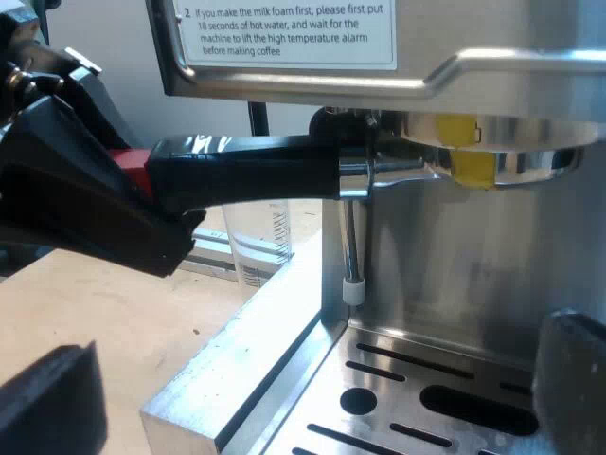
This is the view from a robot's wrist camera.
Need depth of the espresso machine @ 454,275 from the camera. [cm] 31 cm
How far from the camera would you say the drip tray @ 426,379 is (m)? 0.31 m
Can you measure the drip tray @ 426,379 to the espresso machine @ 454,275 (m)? 0.06 m
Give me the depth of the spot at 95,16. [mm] 1291 mm
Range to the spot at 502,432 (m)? 0.27 m
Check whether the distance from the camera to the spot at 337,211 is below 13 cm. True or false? False
